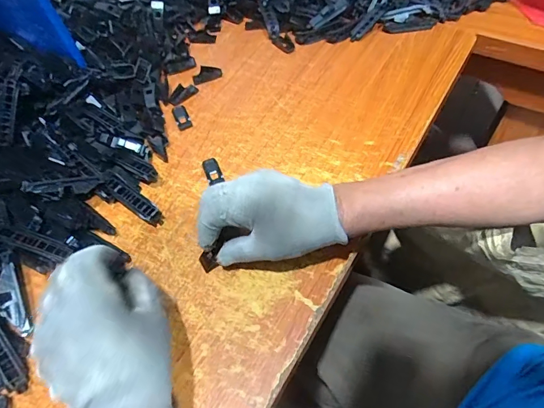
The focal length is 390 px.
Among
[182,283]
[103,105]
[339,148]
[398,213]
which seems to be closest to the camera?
[398,213]

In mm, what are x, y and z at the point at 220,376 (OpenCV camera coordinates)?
(-45, 150, 340)

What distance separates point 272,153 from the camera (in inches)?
18.46

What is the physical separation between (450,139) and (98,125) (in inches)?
39.49

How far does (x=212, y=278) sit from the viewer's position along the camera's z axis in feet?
1.28

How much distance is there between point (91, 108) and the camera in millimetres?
489

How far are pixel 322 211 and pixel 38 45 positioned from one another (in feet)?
1.50

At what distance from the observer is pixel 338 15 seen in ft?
1.86

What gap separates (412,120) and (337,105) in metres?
0.09

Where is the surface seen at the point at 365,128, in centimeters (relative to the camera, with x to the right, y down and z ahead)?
(11.4, -9.2, 47.6)

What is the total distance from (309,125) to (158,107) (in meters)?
0.20

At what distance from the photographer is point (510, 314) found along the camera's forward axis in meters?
0.49

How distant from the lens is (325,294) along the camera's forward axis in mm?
370

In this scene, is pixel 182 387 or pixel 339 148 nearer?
pixel 182 387

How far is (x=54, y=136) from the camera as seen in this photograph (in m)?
0.47

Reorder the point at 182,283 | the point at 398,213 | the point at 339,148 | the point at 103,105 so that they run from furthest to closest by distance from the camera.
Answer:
the point at 103,105 > the point at 339,148 > the point at 182,283 > the point at 398,213

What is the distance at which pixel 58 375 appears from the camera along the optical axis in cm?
26.8

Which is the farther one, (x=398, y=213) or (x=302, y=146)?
(x=302, y=146)

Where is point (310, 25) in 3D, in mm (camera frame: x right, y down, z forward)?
(56, -258, 566)

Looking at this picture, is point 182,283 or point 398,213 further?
point 182,283

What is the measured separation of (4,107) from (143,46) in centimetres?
20.5

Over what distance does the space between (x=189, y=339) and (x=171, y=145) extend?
0.800 feet

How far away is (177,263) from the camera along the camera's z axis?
403mm
